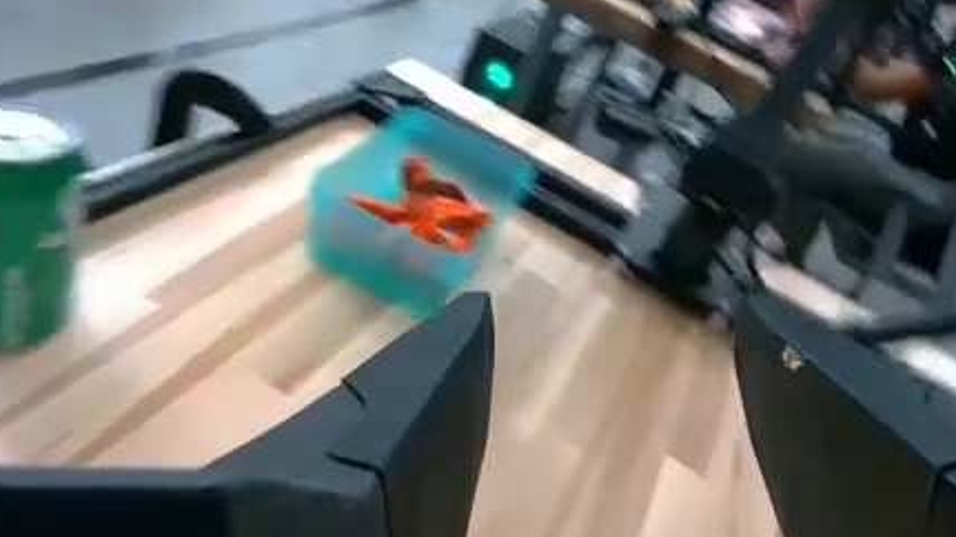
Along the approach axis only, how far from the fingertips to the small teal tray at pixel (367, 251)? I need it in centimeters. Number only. 37.0
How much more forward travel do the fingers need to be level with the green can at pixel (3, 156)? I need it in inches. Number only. 8.3
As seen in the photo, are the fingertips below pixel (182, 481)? no
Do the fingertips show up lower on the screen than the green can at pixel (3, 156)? yes
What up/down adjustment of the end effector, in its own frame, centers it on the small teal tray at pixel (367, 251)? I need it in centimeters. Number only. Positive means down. +14.9
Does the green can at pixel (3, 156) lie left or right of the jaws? left
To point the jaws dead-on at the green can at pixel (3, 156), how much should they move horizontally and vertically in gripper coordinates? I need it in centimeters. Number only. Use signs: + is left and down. [+25.9, +3.3]
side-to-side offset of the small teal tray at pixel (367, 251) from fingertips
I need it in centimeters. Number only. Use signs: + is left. +14.6
